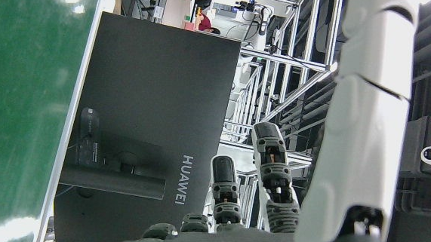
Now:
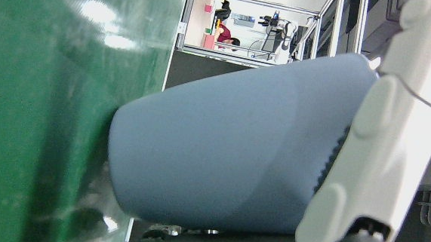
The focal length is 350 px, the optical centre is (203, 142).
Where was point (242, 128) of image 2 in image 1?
moved
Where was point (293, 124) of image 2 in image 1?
moved
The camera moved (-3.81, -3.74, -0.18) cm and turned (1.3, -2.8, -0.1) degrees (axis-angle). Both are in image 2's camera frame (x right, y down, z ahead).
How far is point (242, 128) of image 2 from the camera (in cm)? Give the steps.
Same point in image 1: it moved, so can't triangulate
Depth ≈ 10.6 cm
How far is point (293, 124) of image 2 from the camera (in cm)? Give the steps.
Same point in image 1: it moved, so can't triangulate
Depth ≈ 10.3 cm
